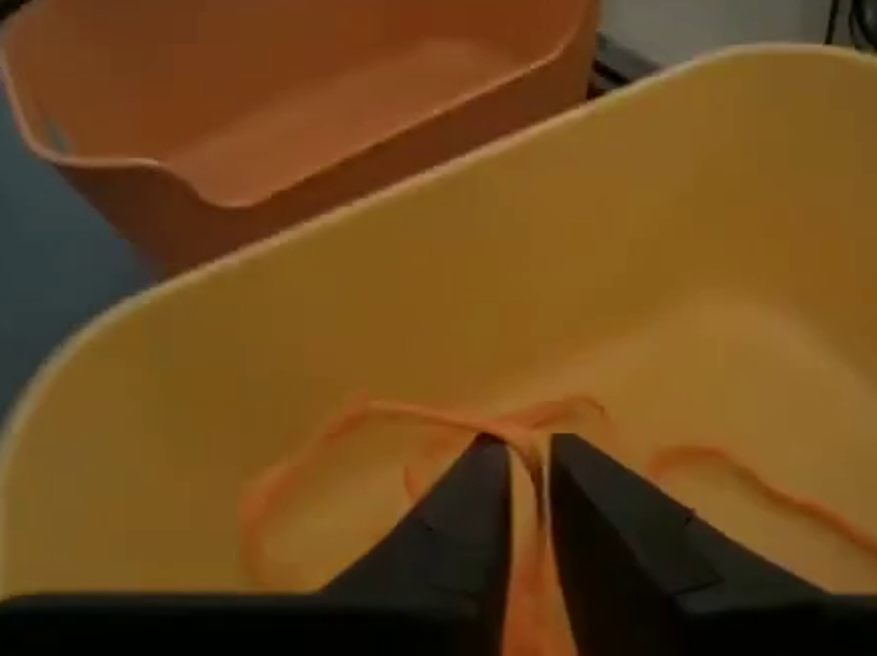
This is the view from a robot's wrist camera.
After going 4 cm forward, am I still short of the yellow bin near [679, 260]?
yes

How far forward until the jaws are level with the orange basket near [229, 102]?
22.7 cm

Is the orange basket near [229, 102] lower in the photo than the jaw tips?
no

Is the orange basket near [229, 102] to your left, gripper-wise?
yes

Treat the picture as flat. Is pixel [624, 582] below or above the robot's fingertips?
below

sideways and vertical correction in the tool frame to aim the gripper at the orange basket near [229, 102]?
left by 12.2 cm; up by 5.5 cm

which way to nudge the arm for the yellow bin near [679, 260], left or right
right

